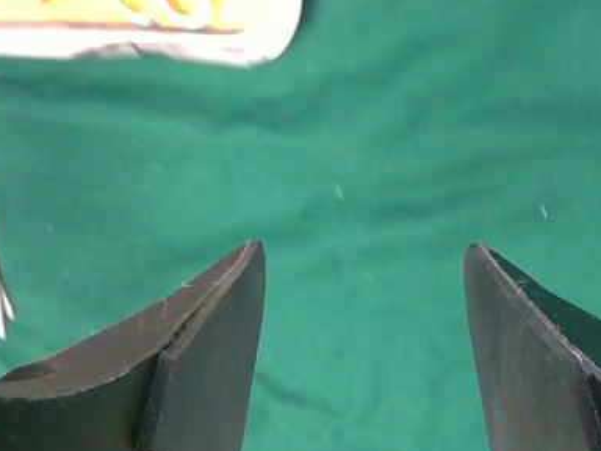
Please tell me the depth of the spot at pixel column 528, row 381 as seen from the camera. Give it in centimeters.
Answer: about 9 centimeters
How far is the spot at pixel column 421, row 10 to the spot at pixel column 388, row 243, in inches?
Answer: about 4 inches
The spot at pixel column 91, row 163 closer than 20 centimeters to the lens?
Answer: nope
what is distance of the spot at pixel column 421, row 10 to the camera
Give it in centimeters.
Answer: about 23 centimeters
